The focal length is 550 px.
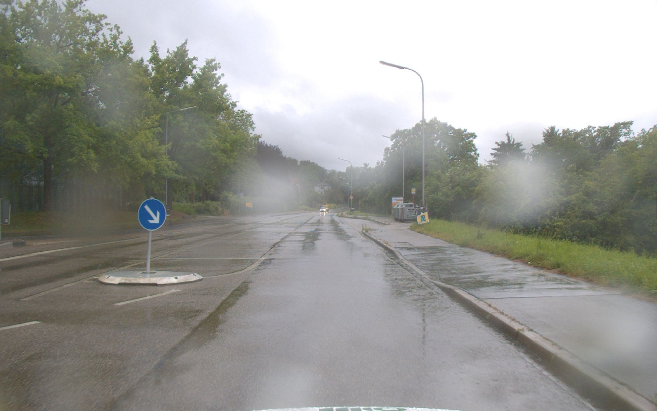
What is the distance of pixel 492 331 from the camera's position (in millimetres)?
6713

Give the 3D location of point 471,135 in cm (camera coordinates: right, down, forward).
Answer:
(1761, -810, 7073)

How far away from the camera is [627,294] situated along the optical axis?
8121 millimetres

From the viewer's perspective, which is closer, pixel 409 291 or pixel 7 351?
pixel 7 351

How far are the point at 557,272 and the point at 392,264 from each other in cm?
413

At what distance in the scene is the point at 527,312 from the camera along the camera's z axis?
7121 mm

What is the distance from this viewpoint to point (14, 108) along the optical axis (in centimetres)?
2670

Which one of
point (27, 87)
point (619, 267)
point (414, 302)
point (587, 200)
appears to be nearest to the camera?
point (414, 302)

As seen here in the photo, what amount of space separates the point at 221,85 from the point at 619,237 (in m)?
36.9

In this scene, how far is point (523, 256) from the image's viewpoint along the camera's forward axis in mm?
13102

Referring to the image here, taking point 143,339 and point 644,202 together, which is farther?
point 644,202

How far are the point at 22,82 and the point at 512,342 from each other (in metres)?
30.4

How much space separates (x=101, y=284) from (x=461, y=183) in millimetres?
37810

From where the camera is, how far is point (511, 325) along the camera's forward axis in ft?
22.0

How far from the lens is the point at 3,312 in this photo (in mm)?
7529

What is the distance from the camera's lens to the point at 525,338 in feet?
20.8

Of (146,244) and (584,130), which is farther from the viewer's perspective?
(584,130)

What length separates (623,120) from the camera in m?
63.7

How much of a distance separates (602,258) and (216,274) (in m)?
7.62

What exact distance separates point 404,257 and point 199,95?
3835cm

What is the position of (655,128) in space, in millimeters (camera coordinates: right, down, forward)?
(14928, -3271, 25652)

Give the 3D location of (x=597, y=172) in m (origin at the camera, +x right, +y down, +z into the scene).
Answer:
(14.33, -1.53, 29.98)

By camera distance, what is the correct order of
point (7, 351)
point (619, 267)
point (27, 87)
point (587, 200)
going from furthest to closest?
point (587, 200) → point (27, 87) → point (619, 267) → point (7, 351)
